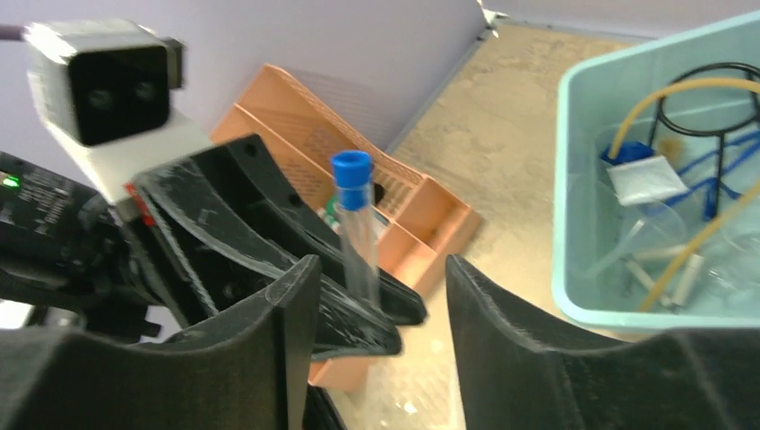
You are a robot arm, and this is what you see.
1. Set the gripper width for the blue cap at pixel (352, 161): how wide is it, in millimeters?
About 12 mm across.
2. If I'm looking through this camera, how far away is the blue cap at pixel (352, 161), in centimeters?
About 13.2 cm from the camera.
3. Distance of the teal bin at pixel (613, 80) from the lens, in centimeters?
Depth: 42.3 cm.
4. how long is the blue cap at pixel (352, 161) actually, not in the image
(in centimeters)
Roughly 2.0 cm at its longest.
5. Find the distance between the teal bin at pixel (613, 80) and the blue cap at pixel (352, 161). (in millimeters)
About 413 mm apart.
